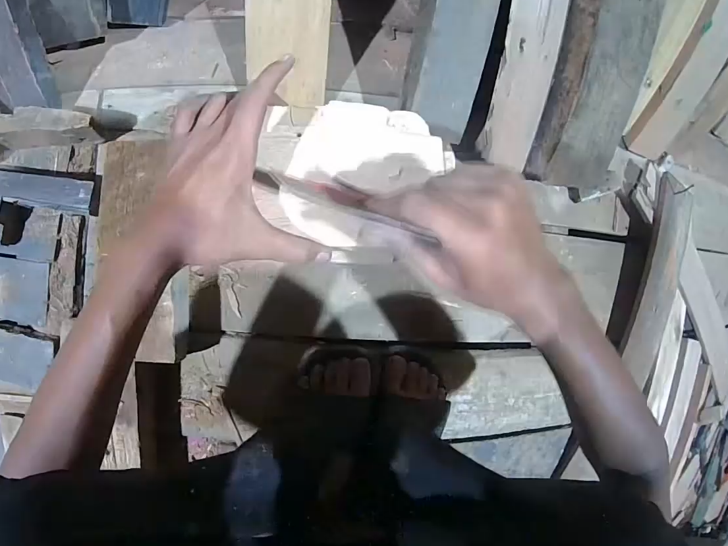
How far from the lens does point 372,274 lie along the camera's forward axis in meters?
0.573

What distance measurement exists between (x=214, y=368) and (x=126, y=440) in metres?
0.159

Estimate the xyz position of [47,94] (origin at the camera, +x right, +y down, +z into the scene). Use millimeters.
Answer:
(-460, -275, 426)

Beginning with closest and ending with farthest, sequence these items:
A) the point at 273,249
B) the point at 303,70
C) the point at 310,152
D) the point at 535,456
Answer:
1. the point at 273,249
2. the point at 310,152
3. the point at 303,70
4. the point at 535,456

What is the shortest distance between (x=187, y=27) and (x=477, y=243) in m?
0.581

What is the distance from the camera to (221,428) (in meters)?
0.515

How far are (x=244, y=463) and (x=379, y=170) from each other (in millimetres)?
259

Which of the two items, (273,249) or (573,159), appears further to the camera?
(573,159)

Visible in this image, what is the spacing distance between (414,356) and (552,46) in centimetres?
46.8

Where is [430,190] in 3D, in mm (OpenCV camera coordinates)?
(41, -49, 238)

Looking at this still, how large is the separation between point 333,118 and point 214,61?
33.0 cm

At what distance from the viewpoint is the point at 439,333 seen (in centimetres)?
59.5

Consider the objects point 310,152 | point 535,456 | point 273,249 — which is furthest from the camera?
point 535,456

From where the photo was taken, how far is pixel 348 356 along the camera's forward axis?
0.532 meters

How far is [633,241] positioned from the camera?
0.677m

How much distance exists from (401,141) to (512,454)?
0.544 m

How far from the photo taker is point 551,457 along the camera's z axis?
2.056 feet

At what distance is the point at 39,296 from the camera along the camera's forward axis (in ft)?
1.539

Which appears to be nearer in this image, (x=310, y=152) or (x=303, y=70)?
(x=310, y=152)

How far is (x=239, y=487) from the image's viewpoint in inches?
9.68

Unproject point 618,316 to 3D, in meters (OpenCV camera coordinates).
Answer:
(0.498, 0.085, 0.666)

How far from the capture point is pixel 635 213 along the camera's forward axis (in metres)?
0.683
